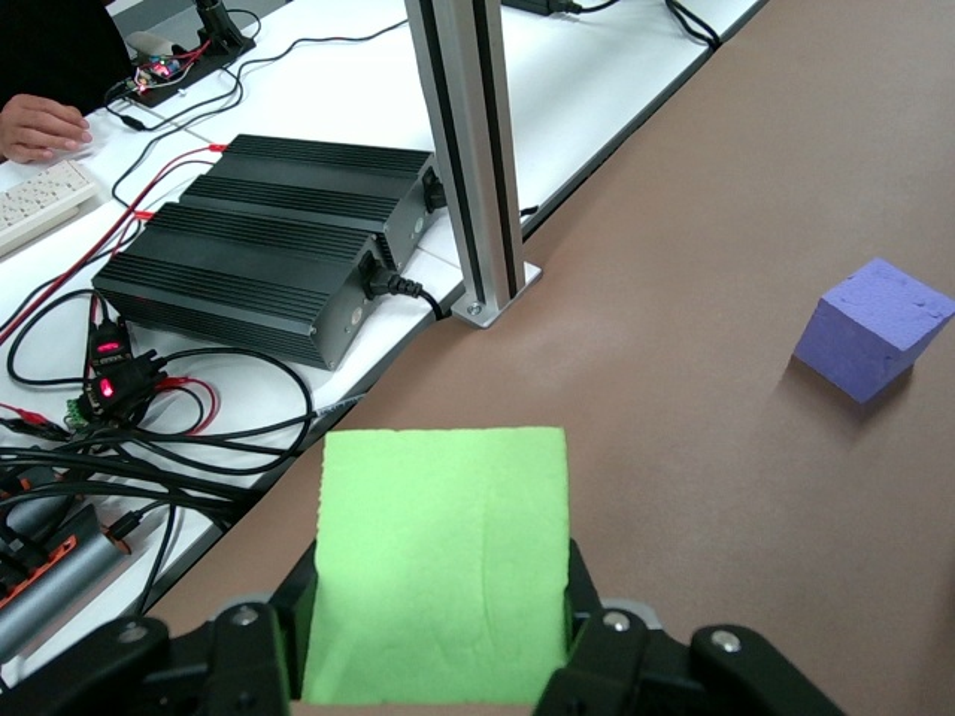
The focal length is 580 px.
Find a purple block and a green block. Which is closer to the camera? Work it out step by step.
Purple block: at (873, 324), depth ≈ 37.1 cm
Green block: at (445, 533), depth ≈ 13.3 cm
Comparison: 13.3 < 37.1
Closer to the camera: green block
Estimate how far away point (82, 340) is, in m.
0.565
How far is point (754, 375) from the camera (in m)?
0.431
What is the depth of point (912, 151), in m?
0.551
